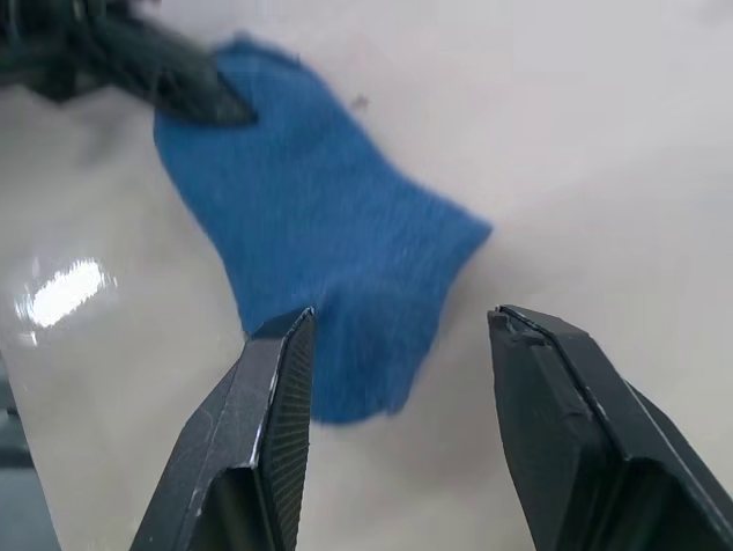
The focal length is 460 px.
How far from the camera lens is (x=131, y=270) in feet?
0.592

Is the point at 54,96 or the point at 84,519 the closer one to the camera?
the point at 84,519

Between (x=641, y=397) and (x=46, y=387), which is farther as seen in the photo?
(x=46, y=387)

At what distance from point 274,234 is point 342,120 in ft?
0.189

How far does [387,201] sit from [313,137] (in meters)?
0.041

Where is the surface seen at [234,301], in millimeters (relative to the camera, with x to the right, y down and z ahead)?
(-50, 10, 169)

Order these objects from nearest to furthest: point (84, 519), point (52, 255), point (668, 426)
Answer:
point (668, 426)
point (84, 519)
point (52, 255)

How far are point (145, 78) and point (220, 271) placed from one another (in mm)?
80

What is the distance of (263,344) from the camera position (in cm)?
7.6

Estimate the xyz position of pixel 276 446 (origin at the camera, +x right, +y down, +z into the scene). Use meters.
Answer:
(-0.013, 0.025, 0.066)

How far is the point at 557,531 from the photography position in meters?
0.066

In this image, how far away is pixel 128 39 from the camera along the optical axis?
166mm

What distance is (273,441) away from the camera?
0.209 ft

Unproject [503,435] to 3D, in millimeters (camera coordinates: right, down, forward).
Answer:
(27, 32, 90)

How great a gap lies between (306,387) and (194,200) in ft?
0.380

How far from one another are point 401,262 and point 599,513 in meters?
0.098

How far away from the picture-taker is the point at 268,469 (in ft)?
0.201

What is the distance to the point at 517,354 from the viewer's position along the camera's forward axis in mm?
81

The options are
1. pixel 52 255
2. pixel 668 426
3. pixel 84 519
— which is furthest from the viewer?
pixel 52 255

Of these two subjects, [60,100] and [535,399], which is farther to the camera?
[60,100]

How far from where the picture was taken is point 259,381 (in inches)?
2.71

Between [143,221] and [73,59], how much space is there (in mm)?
67

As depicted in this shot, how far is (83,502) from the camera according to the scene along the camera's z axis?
14.3 centimetres
